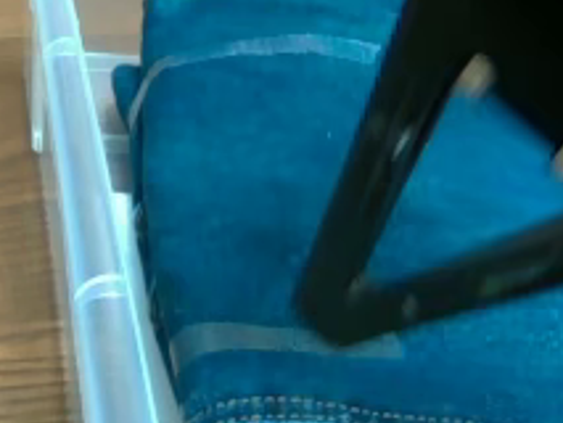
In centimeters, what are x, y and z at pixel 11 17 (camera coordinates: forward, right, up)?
(47.7, -15.4, 11.3)

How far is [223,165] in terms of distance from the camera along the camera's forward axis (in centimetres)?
30.9

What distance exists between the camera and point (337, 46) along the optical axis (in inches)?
14.03

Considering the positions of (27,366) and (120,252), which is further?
(27,366)

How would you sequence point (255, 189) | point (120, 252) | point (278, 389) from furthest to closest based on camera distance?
1. point (255, 189)
2. point (278, 389)
3. point (120, 252)

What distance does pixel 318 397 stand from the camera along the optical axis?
0.241 m

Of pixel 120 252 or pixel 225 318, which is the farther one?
pixel 225 318

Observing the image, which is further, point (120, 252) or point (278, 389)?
point (278, 389)

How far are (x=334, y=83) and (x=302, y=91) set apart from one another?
0.013 m

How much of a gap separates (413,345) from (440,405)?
2.2cm

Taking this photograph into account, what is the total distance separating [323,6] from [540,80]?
0.220m

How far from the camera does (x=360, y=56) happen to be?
356 millimetres

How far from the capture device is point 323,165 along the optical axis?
31.4 centimetres

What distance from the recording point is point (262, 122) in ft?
1.067

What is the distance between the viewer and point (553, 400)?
0.861ft

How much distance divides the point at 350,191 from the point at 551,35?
0.153 feet

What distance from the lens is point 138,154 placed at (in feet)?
1.071

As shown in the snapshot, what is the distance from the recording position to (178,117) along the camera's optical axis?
325mm

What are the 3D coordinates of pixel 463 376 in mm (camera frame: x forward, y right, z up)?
(262, 50, -47)

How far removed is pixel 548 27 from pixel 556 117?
15mm

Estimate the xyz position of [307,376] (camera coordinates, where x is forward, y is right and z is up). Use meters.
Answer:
(0.247, 0.006, -0.046)

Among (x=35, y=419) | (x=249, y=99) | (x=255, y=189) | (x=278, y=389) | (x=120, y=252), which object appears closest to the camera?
(x=120, y=252)

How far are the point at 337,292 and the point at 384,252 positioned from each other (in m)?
0.108
